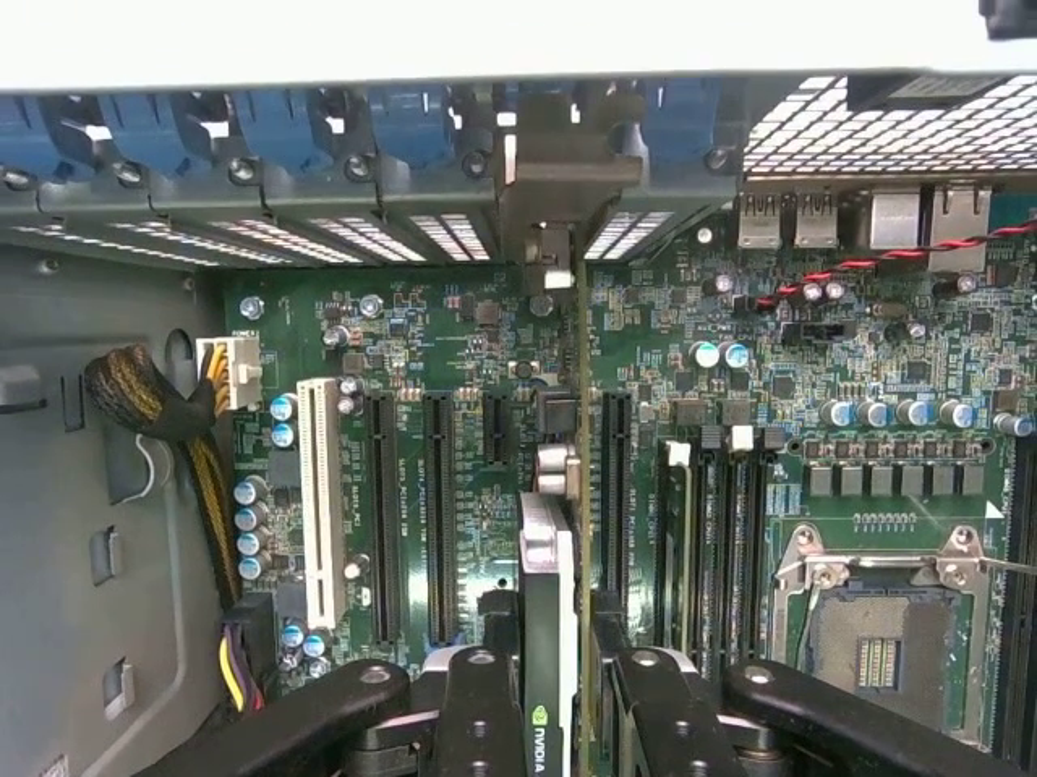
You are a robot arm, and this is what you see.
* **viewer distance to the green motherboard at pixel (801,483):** 22.5 cm.
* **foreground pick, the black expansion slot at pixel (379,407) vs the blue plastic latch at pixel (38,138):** The blue plastic latch.
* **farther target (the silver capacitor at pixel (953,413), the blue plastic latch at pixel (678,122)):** The silver capacitor.
